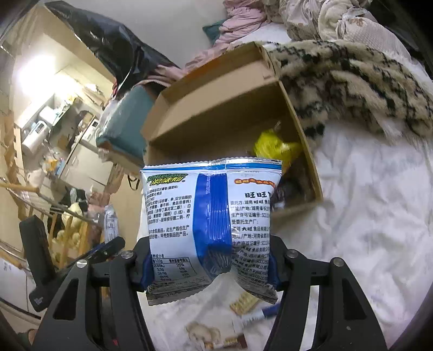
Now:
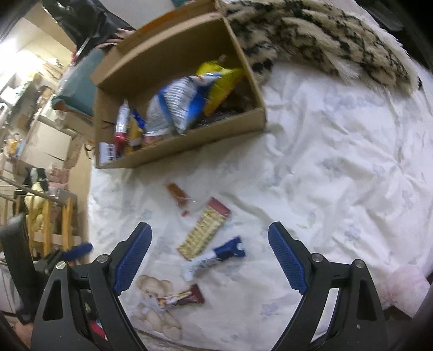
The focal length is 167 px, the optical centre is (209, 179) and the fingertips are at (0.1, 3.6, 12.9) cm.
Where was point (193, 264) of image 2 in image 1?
[243, 320]
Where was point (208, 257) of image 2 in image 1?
[257, 316]
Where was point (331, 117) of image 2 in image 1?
[376, 189]
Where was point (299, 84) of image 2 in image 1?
[349, 151]
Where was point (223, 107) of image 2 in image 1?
[280, 182]
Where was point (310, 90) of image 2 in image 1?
[359, 158]
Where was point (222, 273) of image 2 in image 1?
[266, 327]
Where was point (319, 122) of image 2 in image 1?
[365, 196]
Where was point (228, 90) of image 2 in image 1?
[287, 167]
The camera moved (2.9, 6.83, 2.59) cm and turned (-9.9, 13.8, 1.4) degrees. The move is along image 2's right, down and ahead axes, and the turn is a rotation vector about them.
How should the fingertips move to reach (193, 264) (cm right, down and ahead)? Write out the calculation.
In image 1: (243, 320)
Lens distortion: too large to triangulate
Depth by eye ≈ 20.2 cm
Right of the camera ≈ -2.2 cm
Down from the camera ≈ 11.4 cm
From the fingertips = (right, down, depth) - fingertips = (-2.2, 11.4, 20.2) - (0.1, 3.6, 12.9) = (-2.3, 7.8, 7.3) cm
Between the fingers? no
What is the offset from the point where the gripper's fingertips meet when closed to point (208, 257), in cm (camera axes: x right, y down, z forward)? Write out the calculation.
In image 1: (257, 316)
Lens distortion: too large to triangulate
Depth by eye ≈ 19.5 cm
Right of the camera ≈ -0.2 cm
Down from the camera ≈ 9.9 cm
From the fingertips = (right, down, depth) - fingertips = (-0.2, 9.9, 19.5) - (0.1, 3.6, 12.9) = (-0.3, 6.3, 6.6) cm
Between the fingers? no
